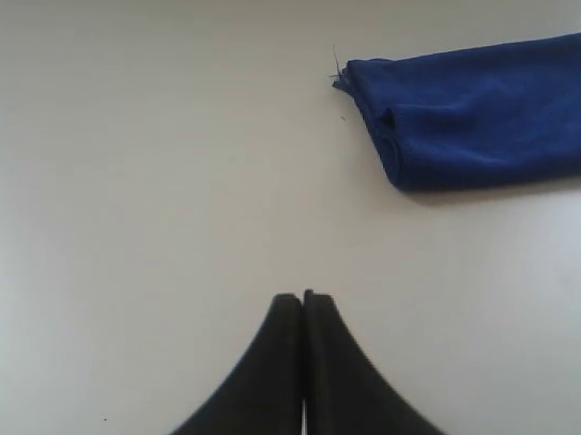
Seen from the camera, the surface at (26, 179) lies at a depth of 34.8 cm.
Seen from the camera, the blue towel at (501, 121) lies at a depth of 37.4 cm.
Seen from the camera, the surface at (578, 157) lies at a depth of 34.3 cm.
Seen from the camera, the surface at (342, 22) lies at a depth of 53.0 cm.
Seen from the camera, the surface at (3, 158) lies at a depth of 36.5 cm.
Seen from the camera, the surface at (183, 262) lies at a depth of 29.4 cm.
